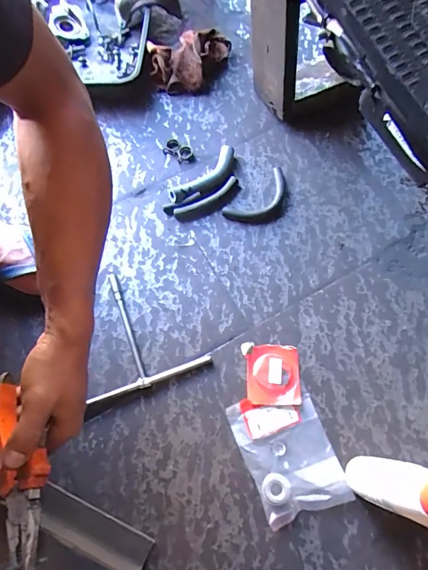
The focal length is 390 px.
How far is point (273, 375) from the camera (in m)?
0.53
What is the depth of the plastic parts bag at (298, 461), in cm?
49.9
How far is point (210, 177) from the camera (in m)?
0.64
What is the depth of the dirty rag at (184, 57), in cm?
75.9
